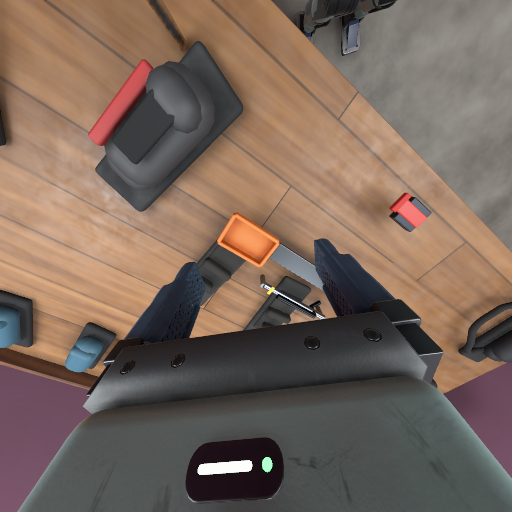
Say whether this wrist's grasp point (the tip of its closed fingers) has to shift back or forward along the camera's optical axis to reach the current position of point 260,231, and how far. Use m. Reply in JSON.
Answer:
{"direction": "forward", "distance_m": 0.216}

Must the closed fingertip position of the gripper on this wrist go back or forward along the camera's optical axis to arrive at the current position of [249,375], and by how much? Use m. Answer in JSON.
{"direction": "back", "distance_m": 0.102}

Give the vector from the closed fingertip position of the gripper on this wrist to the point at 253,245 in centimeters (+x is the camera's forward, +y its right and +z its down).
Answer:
(24.8, -0.6, -3.1)

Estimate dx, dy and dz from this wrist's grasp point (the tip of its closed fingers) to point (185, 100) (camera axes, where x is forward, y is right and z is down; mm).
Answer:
(95, -95, -216)

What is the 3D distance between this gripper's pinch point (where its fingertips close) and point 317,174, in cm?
32.3

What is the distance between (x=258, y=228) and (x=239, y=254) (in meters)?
0.070

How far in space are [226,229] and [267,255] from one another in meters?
0.101

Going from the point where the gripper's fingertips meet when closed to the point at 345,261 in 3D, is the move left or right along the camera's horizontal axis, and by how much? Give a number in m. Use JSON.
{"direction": "right", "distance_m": 0.051}

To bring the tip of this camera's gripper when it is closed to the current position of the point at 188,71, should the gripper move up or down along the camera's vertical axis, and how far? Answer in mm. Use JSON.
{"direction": "up", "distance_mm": 266}

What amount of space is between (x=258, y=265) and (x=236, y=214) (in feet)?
0.393

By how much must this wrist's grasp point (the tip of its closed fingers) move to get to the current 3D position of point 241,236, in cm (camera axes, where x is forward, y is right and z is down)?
(23.8, -3.1, -4.9)

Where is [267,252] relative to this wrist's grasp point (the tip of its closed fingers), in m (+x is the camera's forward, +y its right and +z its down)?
(0.246, 0.024, -0.015)

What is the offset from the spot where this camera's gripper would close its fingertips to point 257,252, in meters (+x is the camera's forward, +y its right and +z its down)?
(0.256, 0.003, -0.016)

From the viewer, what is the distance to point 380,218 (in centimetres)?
43.4

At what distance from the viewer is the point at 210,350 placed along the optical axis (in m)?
0.061

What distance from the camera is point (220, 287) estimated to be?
0.522 metres

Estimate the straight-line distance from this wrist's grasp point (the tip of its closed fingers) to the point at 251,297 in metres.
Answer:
0.402

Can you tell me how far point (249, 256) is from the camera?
406 millimetres

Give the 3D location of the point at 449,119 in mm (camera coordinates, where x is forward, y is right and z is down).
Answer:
(937, 977, -689)

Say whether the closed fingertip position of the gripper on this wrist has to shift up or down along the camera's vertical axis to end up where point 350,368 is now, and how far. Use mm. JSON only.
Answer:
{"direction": "down", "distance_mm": 21}
